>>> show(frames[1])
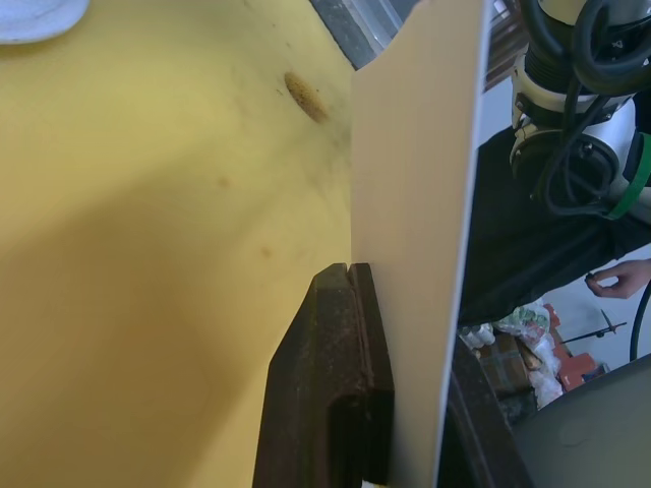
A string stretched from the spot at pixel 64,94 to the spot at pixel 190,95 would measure 0.06m.
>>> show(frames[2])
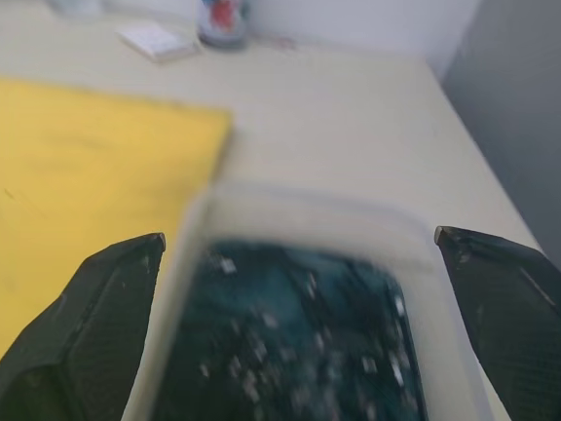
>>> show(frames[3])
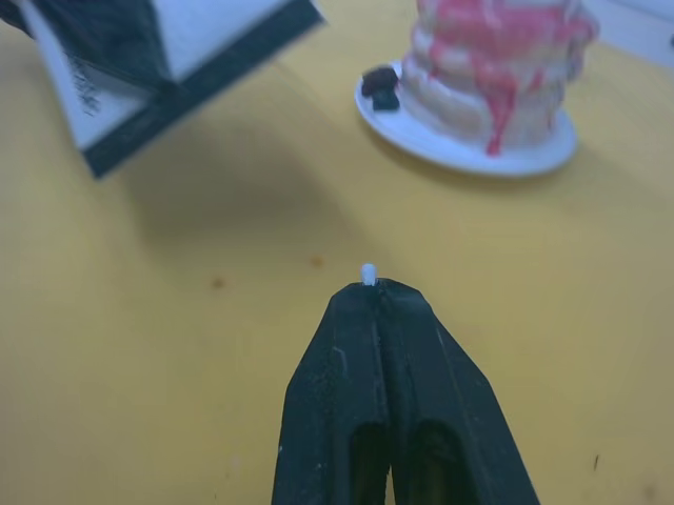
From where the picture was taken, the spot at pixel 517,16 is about 0.17m away.
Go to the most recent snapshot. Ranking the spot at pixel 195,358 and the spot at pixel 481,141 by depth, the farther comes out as the spot at pixel 481,141.
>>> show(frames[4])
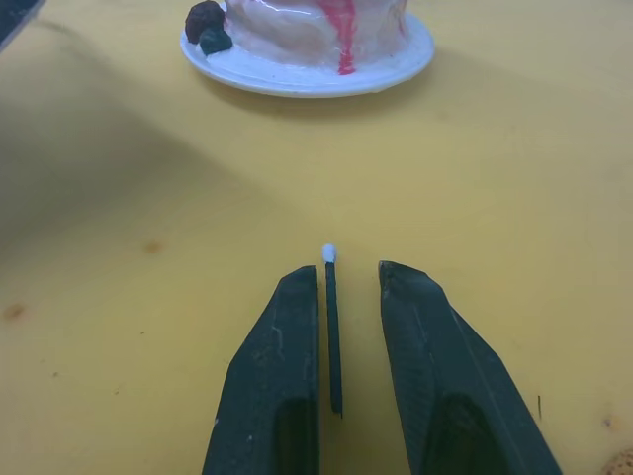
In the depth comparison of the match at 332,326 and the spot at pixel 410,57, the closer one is the match at 332,326.
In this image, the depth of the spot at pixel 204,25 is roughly 0.18m.
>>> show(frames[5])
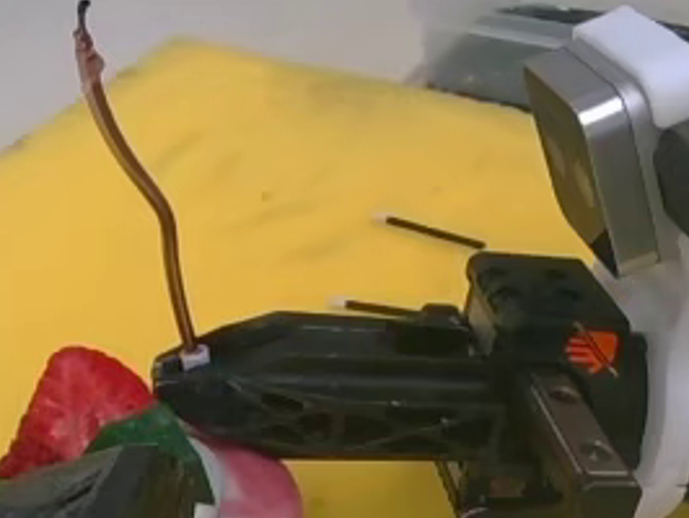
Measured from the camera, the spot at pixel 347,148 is 0.48m away.
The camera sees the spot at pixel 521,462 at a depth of 0.22m.
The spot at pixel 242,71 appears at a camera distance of 0.56m.
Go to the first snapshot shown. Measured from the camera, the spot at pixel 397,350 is 0.06m away.
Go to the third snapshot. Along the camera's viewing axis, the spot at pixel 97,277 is 0.14m out.
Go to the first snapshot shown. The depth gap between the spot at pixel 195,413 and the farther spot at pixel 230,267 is 0.04m.
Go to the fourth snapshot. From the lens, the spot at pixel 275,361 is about 0.07m away.
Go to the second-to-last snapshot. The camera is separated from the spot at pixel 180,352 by 0.09m.
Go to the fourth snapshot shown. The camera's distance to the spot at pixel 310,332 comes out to 0.07m.
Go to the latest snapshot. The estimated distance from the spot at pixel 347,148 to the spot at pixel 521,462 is 0.28m.
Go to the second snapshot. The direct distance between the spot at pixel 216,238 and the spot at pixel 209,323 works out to 0.06m.
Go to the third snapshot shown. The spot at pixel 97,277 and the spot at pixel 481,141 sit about 0.17m from each other.
